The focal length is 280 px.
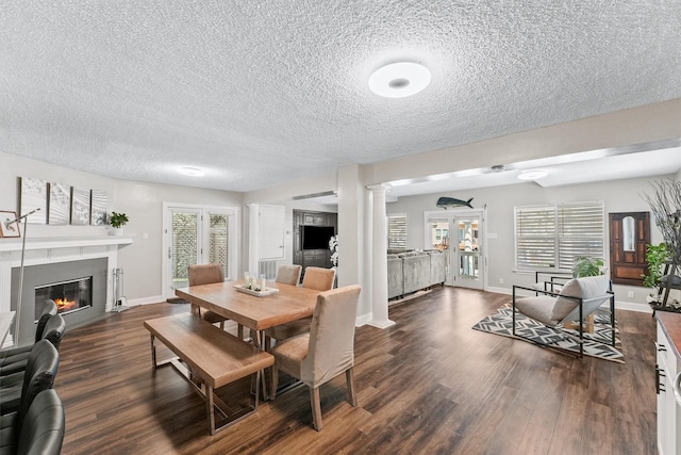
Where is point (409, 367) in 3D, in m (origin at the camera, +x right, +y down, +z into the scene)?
(0.70, 1.42, 2.89)

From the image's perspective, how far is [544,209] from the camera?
19.5 feet

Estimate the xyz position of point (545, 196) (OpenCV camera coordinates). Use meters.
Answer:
(4.30, -0.65, 5.93)

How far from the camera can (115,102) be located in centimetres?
217

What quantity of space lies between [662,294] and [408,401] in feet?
15.2

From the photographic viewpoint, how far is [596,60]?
166 centimetres

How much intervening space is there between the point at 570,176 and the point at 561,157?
2879 mm

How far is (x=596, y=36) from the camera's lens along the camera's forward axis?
1463mm

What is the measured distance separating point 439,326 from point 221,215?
5.16 metres

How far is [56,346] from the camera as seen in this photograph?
1.57m

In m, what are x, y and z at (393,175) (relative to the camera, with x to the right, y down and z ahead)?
(0.73, -0.72, 3.92)

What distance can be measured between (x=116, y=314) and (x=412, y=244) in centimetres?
670

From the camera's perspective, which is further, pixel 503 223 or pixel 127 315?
pixel 503 223

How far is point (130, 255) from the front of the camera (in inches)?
207

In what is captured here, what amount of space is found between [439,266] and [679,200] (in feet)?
14.6

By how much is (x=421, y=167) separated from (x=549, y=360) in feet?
8.42

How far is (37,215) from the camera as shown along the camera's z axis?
378cm

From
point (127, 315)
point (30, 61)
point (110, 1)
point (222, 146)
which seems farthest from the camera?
point (127, 315)

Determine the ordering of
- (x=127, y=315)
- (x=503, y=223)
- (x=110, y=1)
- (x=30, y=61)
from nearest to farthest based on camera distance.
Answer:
(x=110, y=1) < (x=30, y=61) < (x=127, y=315) < (x=503, y=223)

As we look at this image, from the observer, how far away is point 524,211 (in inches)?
245

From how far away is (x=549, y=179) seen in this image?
204 inches

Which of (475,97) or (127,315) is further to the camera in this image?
(127,315)

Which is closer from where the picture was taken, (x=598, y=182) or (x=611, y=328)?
(x=611, y=328)
